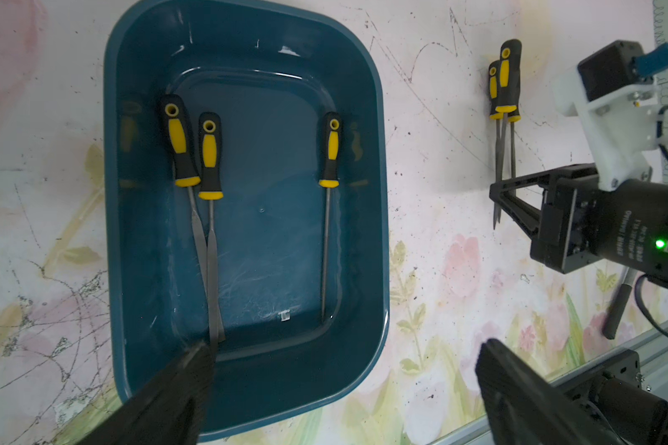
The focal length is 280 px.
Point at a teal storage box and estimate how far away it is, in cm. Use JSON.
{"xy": [255, 61], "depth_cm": 22.4}
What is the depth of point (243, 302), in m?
0.229
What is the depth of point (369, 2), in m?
0.278
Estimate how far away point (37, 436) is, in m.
0.185
